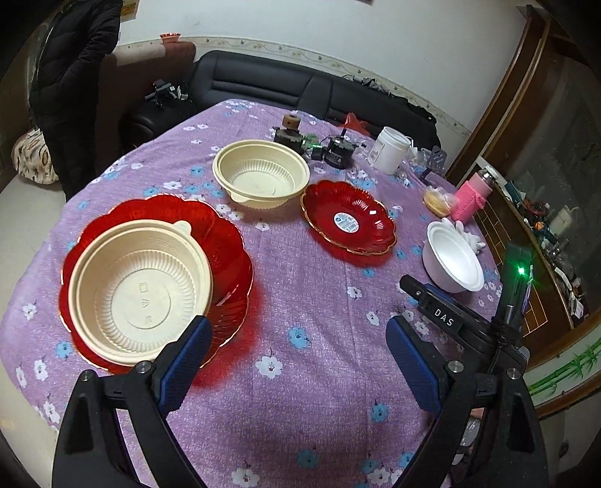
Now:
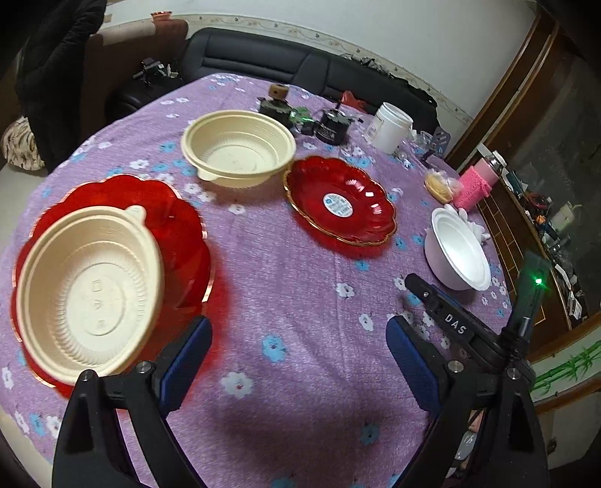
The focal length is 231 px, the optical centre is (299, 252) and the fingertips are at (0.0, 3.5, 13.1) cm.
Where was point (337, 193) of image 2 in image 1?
[345, 212]
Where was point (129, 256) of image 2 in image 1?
[175, 263]
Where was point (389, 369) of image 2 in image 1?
[394, 357]
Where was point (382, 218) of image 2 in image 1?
[384, 233]
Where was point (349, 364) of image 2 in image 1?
[359, 351]
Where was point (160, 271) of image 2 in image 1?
[209, 275]
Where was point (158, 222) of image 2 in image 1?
[200, 235]
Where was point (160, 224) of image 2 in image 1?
[202, 236]
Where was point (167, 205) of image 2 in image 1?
[208, 221]
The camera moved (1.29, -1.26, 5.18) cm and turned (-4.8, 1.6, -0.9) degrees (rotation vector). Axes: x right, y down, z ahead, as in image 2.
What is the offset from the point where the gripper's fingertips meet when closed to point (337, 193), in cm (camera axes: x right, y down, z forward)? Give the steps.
Match in image 1: (345, 212)
Lens distortion: small
With the camera's turn undone = (345, 212) rotated by (4.8, -1.6, 0.9) degrees = (340, 193)
Disparity in x = 340 − 337 = 3 px, too small to triangulate
Estimated depth ≈ 32.7 cm
Right of the camera ≈ 5.5 cm
Down from the camera ≈ -8.7 cm
Offset = (right, down, depth) − fingertips = (5.5, -8.7, 32.7) − (0.0, 3.5, 13.1) = (5.5, -12.2, 19.6) cm
Between the fingers? no
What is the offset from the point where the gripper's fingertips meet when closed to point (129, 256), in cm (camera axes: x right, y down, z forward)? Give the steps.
Match in image 1: (175, 263)
Lens distortion: too large to triangulate
Estimated depth ≈ 16.6 cm
Right of the camera ≈ -15.3 cm
Down from the camera ≈ 0.4 cm
Offset = (right, down, depth) − fingertips = (-15.3, 0.4, 16.6) − (0.0, 3.5, 13.1) = (-15.3, -3.1, 3.5) cm
Between the fingers? no
